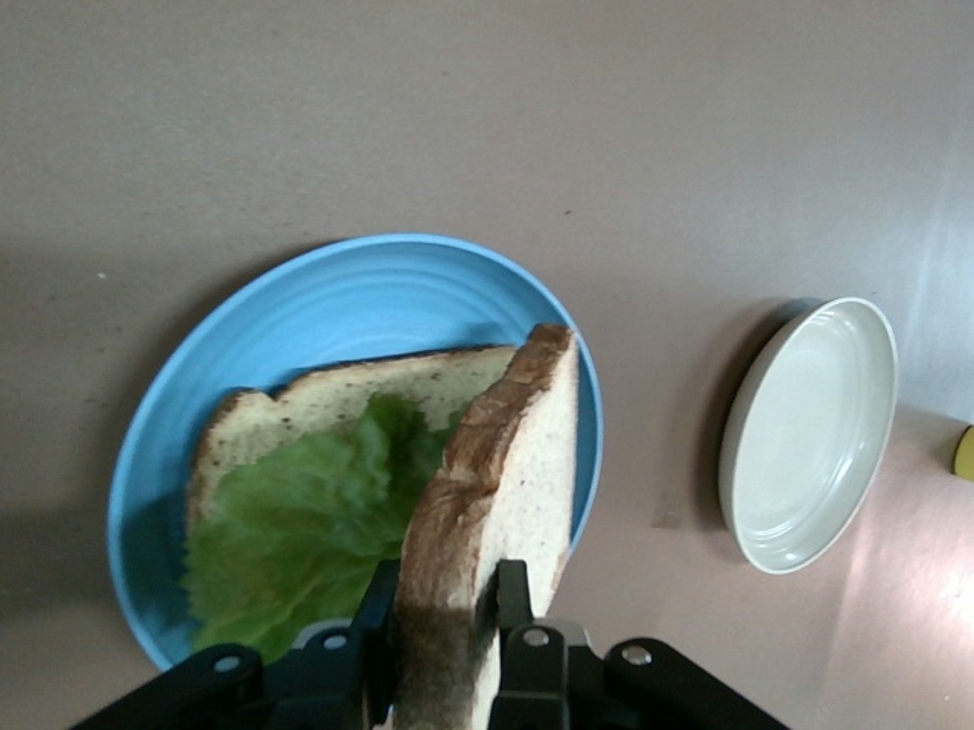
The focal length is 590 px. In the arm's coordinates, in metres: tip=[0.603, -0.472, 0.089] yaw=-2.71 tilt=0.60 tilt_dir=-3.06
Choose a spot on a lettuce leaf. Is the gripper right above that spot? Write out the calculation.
Lettuce leaf: pixel (306, 525)
Where the gripper would land: (381, 515)
Offset right in the image ≈ -0.025 m
Offset up in the image ≈ 0.001 m
Image right, in the arm's axes = (cos(yaw), sin(yaw)) = (cos(-2.71), sin(-2.71)) = (-0.908, -0.418)
Image up, in the arm's axes = (-sin(yaw), cos(yaw)) = (0.418, -0.908)
Move = offset right * image right + offset up * image up = -0.025 * (-0.908, -0.418) + 0.001 * (0.418, -0.908) = (0.023, 0.010) m
New position = tip + move = (0.603, -0.472) + (0.023, 0.010) = (0.626, -0.462) m
Distance to move = sqrt(0.023^2 + 0.010^2) = 0.025 m
Lined up (within 0.02 m)? 0.025 >= 0.02, so no
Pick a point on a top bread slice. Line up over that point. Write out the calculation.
Top bread slice: pixel (502, 504)
Where the gripper would land: (381, 515)
Offset right in the image ≈ 0.007 m
Offset up in the image ≈ 0.033 m
Image right, in the arm's axes = (cos(yaw), sin(yaw)) = (cos(-2.71), sin(-2.71)) = (-0.908, -0.418)
Image up, in the arm's axes = (-sin(yaw), cos(yaw)) = (0.418, -0.908)
Move = offset right * image right + offset up * image up = 0.007 * (-0.908, -0.418) + 0.033 * (0.418, -0.908) = (0.007, -0.033) m
New position = tip + move = (0.603, -0.472) + (0.007, -0.033) = (0.610, -0.505) m
Distance to move = sqrt(0.007^2 + (-0.033)^2) = 0.034 m
Already lined up (within 0.02 m)? 0.034 >= 0.02, so no
